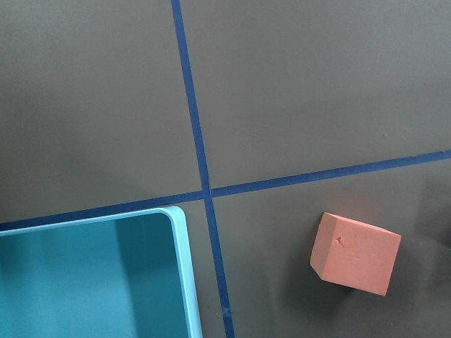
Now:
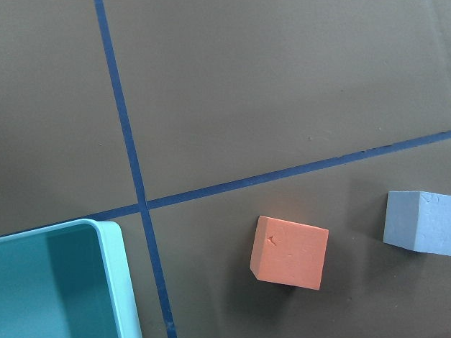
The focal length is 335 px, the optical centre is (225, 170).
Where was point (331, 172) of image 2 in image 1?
[405, 173]
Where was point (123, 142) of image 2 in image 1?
[190, 128]
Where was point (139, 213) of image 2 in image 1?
[202, 200]
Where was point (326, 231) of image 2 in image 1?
[399, 236]
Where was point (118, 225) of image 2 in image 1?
[182, 211]
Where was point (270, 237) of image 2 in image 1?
[338, 238]
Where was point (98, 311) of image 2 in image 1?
[160, 291]
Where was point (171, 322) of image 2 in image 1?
[228, 308]
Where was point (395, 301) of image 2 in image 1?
out of view
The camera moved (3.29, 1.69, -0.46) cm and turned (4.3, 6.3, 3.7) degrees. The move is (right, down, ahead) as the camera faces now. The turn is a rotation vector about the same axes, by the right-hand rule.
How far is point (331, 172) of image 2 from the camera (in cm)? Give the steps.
Same point in image 1: (405, 173)
Lens distortion: small
Without the rotation = (405, 173) rotated by (-4.3, -6.3, -3.7) degrees = (361, 187)
Shift in x = 361 − 331 = 30 px
Pixels from centre = 361 − 225 = 136 px
Depth = (focal length × move right − pixels from centre × move ahead) / shift = (335 × 3.29 − 136 × (-0.46)) / 30 = (1102.15 − (-62.56)) / 30 = 1164.71 / 30 = 38.8 cm
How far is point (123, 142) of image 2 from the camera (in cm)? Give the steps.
Same point in image 1: (190, 128)
Lens distortion: small
Without the rotation = (190, 128) rotated by (-4.3, -6.3, -3.7) degrees = (151, 156)
Shift in x = 151 − 123 = 28 px
Pixels from centre = 151 − 225 = -74 px
Depth = (focal length × move right − pixels from centre × move ahead) / shift = (335 × 3.29 − (-74) × (-0.46)) / 28 = (1102.15 − 34.04) / 28 = 1068.11 / 28 = 38.1 cm
